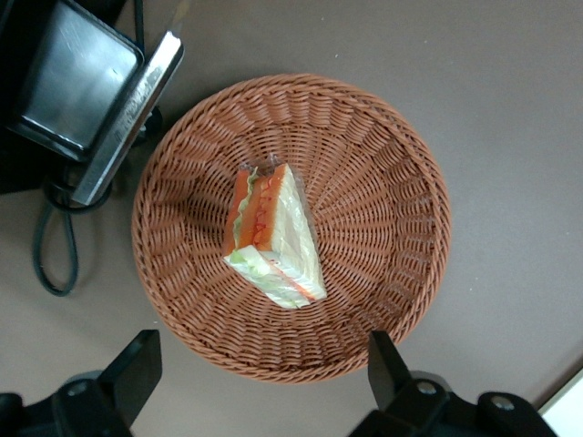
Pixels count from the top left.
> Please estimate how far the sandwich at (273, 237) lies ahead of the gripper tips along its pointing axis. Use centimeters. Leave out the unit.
8.8
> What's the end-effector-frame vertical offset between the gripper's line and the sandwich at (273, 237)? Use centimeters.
2.9 up
